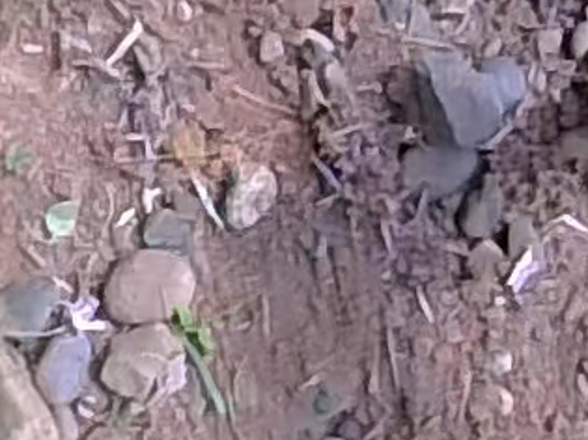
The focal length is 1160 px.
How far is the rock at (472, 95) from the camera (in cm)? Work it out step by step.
Opposite edges: (422, 86), (527, 86)
Actual span ≈ 4.8 cm
Apparent span = 527 - 422 = 105 px
Distance from the camera = focal length * actual span / apparent span = 1160 * 4.8 / 105 = 53.0 cm
